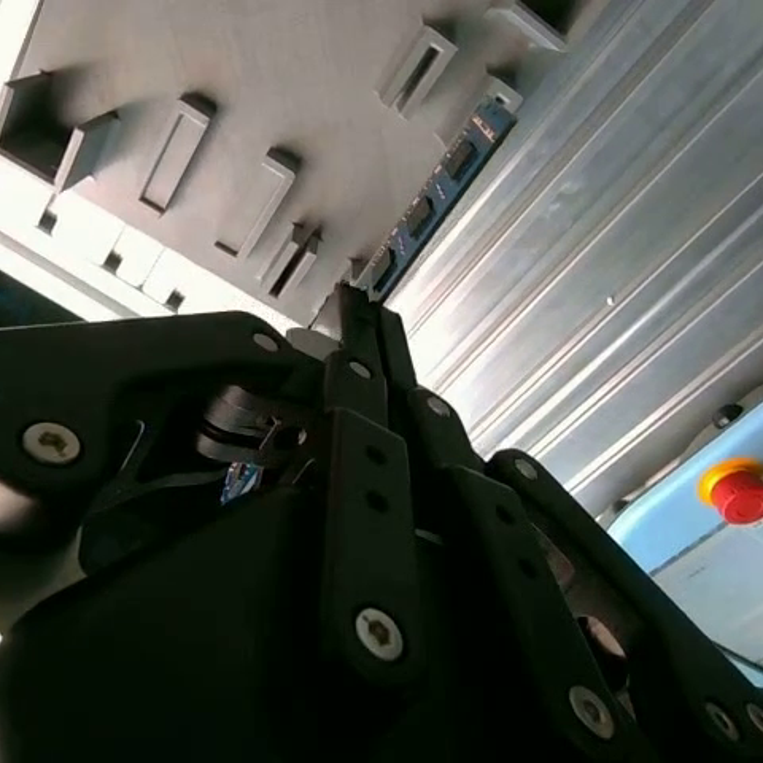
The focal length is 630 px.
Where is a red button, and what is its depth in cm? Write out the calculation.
Position in the image: (743, 499)
Endpoints: (722, 477), (762, 518)
Size in the image = sqrt((762 - 722)**2 + (518 - 477)**2) = 57 px
Real size ~ 3.0 cm
Depth = focal length * real size / size in the image = 630 * 3.0 / 57 = 33.2 cm
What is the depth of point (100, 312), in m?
0.368
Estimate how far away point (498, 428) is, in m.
0.394
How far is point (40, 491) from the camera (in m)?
0.069
